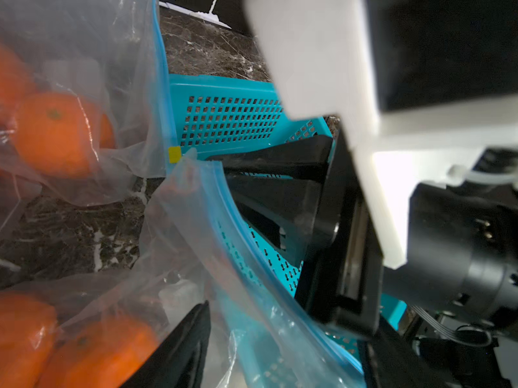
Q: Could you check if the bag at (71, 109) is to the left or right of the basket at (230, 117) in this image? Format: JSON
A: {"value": "left"}
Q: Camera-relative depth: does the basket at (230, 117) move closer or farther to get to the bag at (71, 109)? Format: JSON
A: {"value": "closer"}
